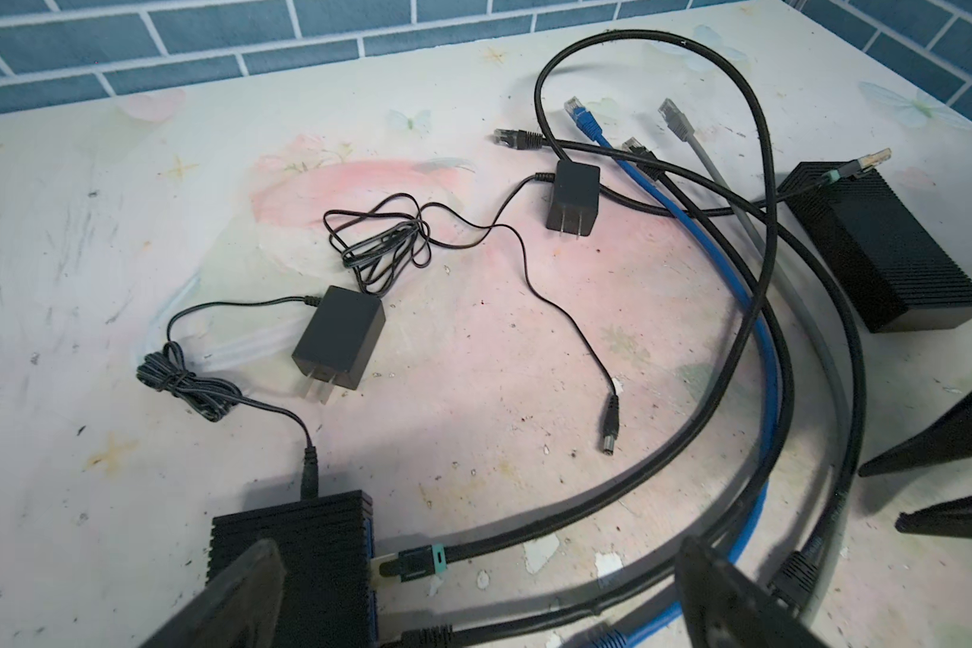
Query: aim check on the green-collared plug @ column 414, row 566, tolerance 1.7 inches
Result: no
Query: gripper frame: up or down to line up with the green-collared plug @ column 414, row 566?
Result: Down.
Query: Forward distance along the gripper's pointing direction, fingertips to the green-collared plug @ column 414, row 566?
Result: 56 millimeters forward.
